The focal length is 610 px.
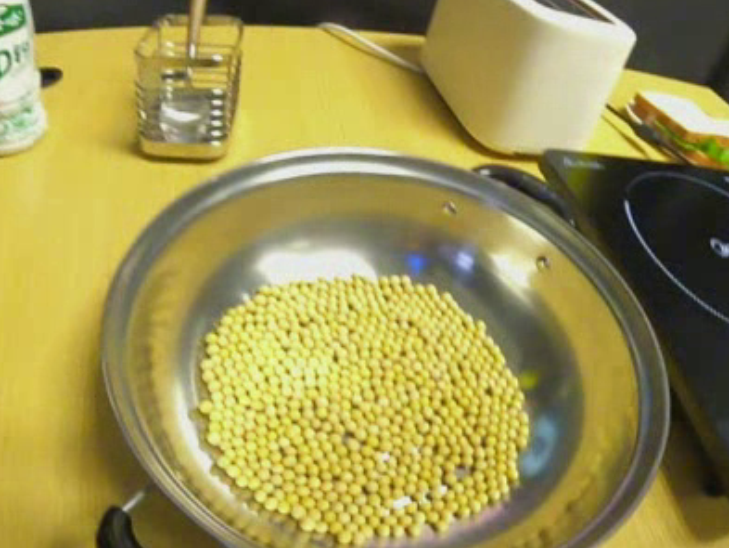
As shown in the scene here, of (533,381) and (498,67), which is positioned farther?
(498,67)

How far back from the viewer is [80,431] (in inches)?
10.59

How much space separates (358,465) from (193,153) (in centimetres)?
30.8

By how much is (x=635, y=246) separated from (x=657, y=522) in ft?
0.686

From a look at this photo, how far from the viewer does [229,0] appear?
73.9 centimetres

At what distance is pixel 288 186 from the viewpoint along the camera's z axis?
342 millimetres

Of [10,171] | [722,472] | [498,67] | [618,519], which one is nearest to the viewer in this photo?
[618,519]

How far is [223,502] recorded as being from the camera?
0.235m

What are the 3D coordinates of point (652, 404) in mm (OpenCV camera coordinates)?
(147, 73, 270)

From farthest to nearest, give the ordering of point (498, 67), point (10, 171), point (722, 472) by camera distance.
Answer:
point (498, 67) → point (10, 171) → point (722, 472)

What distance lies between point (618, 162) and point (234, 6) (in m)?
0.581

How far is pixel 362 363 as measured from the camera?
0.318m

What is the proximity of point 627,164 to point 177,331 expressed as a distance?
0.396m

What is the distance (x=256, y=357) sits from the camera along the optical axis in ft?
1.007

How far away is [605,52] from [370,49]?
329mm

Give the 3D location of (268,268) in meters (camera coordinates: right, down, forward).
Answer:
(-0.056, -0.004, 0.343)

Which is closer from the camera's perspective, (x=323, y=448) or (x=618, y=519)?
(x=618, y=519)

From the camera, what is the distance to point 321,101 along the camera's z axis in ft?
1.901

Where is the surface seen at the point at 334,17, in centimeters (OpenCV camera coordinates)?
(-4.2, -43.3, 80.7)

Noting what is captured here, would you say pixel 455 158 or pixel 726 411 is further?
pixel 455 158

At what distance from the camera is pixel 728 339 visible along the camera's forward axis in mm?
331

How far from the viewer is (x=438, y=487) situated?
270mm

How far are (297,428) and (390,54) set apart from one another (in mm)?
565
